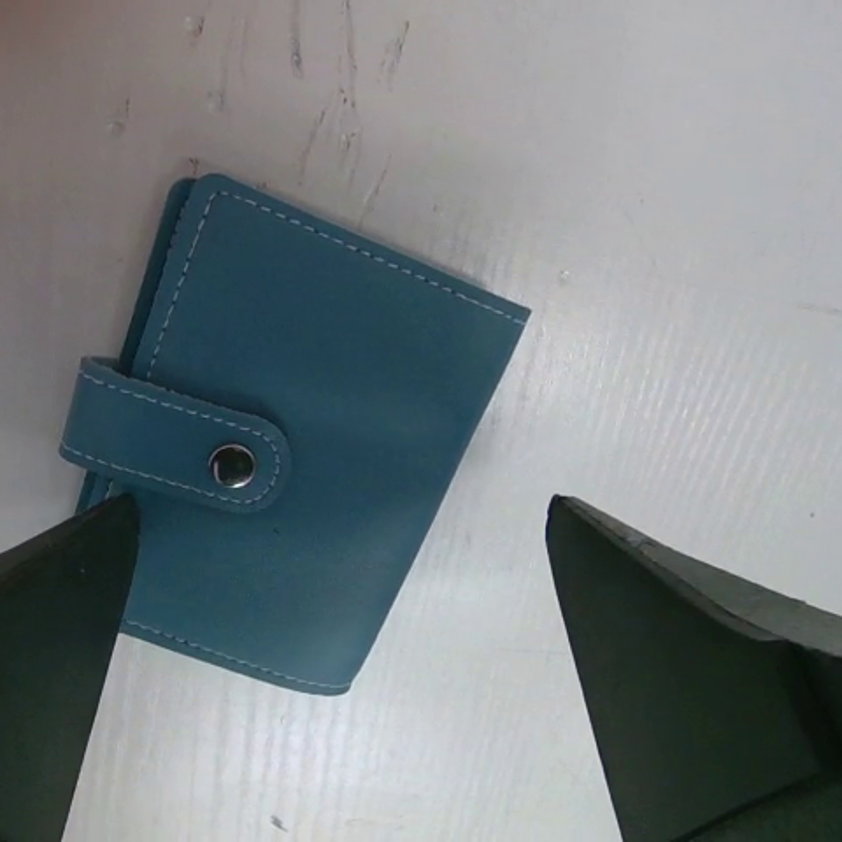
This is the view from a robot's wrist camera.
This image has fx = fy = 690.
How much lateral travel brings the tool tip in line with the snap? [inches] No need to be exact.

left by 1in

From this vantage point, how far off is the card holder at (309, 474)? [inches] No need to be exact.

6in

